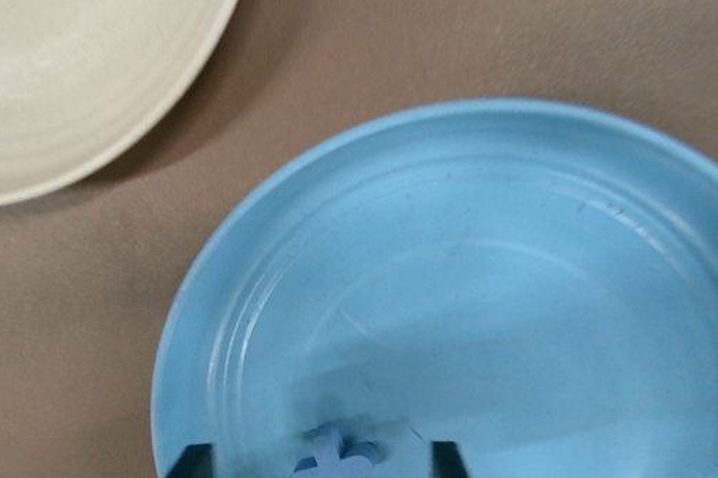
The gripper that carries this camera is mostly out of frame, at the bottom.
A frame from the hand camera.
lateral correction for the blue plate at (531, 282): Right
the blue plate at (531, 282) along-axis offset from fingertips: 12 millimeters
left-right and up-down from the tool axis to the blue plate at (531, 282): 65 millimeters to the right, then 54 millimeters up
